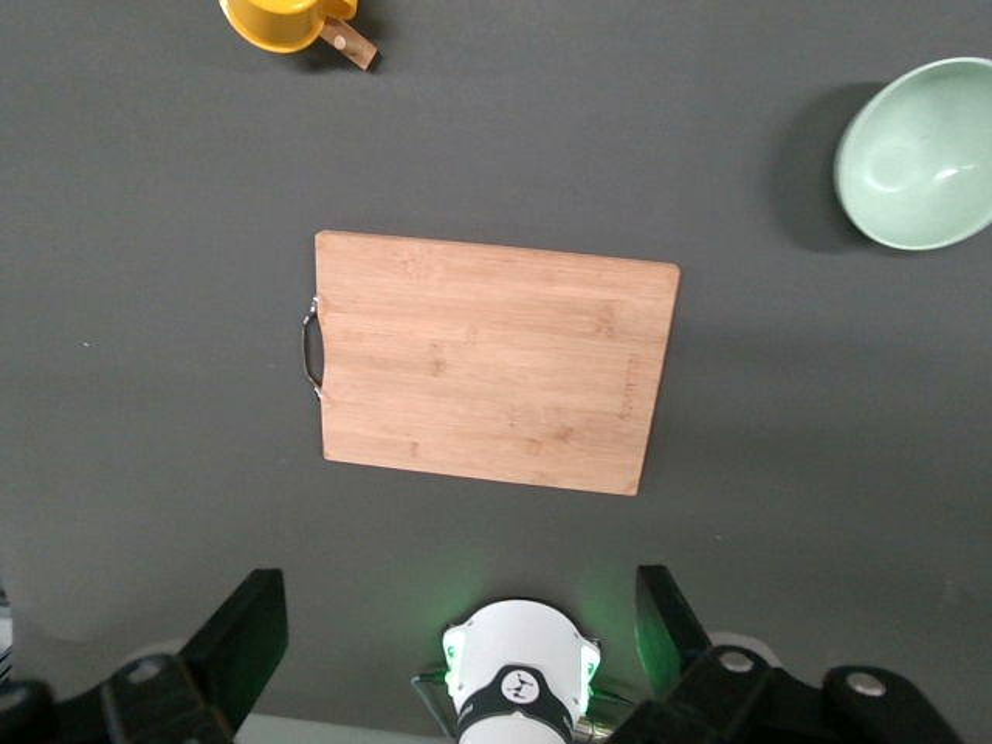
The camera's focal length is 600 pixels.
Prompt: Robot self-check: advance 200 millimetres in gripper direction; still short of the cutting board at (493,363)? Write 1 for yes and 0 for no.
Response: 1

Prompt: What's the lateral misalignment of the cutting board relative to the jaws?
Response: right by 3 millimetres

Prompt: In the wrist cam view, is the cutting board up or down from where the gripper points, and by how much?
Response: up by 40 millimetres

